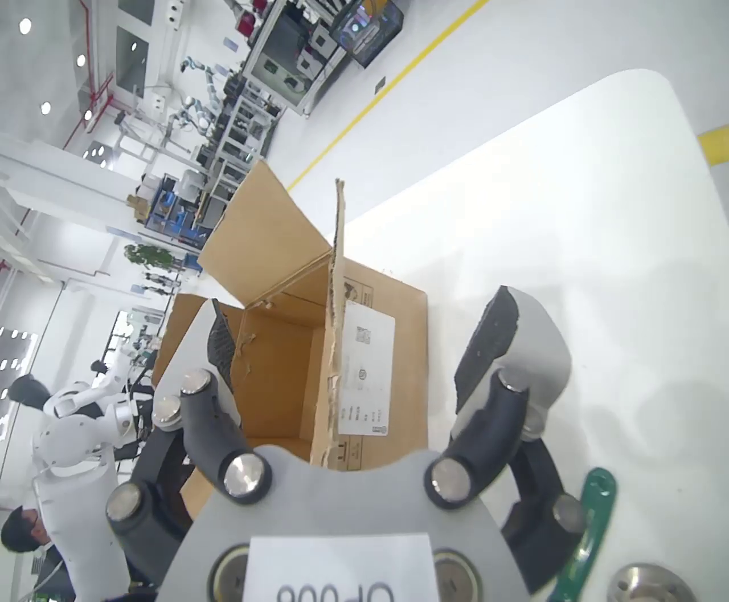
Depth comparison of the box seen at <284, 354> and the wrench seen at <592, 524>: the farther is the box.
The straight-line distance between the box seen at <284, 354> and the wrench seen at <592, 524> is 47 centimeters.
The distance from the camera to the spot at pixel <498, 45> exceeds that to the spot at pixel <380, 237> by 70 centimeters.
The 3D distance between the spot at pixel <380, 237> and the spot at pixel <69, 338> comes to 762 centimeters.
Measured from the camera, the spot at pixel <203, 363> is 9 centimeters away.
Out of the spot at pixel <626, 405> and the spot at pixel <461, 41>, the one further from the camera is the spot at pixel <461, 41>.
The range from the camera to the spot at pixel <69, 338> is 526 centimeters.
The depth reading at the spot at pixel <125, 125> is 458 centimeters.
